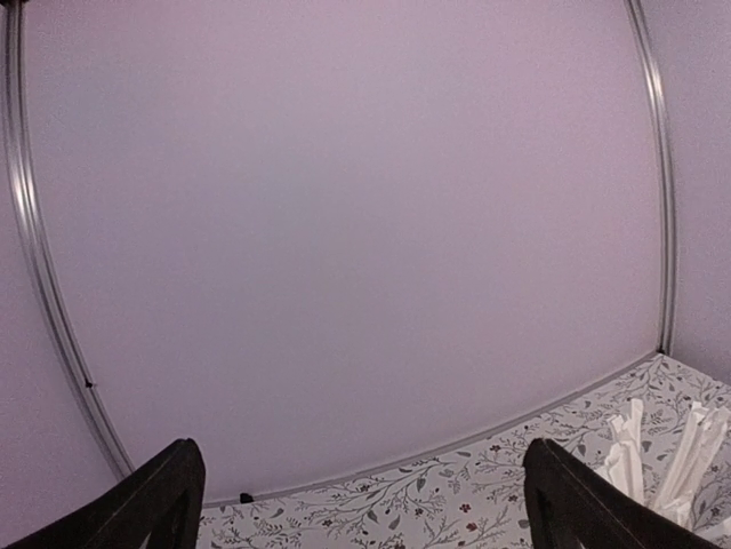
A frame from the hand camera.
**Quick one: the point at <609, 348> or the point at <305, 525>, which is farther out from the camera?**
point at <609, 348>

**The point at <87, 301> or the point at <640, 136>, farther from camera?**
point at <640, 136>

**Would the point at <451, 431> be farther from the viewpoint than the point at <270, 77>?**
yes

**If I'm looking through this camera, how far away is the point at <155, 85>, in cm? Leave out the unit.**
47

